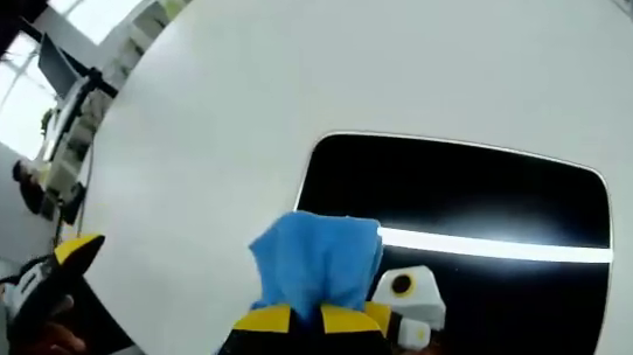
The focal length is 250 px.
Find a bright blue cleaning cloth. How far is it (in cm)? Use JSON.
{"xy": [315, 259], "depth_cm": 11.1}
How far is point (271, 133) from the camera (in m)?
0.198
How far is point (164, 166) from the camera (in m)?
0.253
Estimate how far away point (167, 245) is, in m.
0.206
